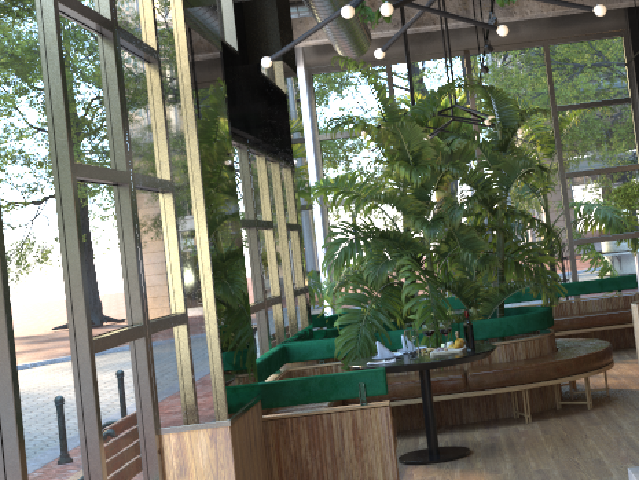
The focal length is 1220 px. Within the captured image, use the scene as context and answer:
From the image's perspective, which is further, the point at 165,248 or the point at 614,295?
the point at 614,295

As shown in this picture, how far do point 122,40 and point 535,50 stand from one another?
8782 millimetres

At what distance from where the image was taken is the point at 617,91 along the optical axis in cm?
1446

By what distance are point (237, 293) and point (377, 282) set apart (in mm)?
3318

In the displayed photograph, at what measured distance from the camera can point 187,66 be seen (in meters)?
6.65

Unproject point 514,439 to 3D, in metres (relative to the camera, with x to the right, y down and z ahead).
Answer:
(1.49, 1.51, 9.29)

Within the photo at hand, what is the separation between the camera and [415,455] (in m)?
9.05

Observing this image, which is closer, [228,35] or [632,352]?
[228,35]

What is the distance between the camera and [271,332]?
10652mm

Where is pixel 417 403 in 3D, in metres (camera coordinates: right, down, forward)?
(0.84, 1.38, 10.41)

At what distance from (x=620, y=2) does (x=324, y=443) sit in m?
7.94

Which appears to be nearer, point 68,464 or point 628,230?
point 68,464

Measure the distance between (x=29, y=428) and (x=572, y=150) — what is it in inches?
416

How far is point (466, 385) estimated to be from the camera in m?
9.88

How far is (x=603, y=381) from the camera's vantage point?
1172 cm

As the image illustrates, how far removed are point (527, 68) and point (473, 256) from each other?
4.92 metres

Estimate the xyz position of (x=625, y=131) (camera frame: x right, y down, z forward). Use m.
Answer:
(3.70, -1.31, 14.45)

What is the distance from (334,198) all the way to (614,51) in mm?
4856

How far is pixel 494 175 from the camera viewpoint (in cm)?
1106

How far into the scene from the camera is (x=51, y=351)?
5.33m

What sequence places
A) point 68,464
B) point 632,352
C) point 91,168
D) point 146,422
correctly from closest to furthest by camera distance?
1. point 68,464
2. point 91,168
3. point 146,422
4. point 632,352

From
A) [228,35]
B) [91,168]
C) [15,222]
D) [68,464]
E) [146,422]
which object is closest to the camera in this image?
[15,222]

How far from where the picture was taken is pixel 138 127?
21.9 feet
